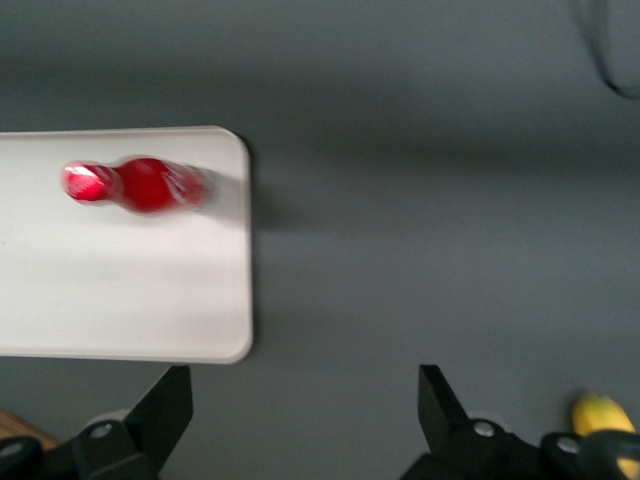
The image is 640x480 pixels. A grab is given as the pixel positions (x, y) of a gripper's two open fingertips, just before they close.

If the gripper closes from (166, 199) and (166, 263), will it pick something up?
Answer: No

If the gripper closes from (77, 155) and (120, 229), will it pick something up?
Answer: Yes

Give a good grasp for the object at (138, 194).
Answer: [[122, 218], [124, 153]]

